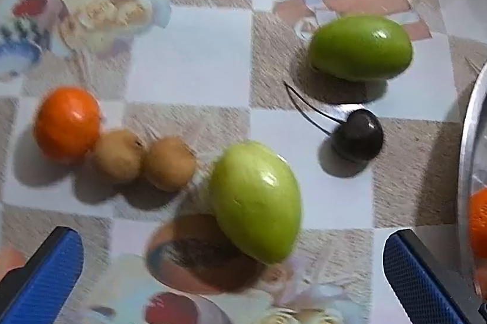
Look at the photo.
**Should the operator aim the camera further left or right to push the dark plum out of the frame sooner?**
Left.

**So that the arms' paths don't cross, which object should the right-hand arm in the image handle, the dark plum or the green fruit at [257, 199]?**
The dark plum.

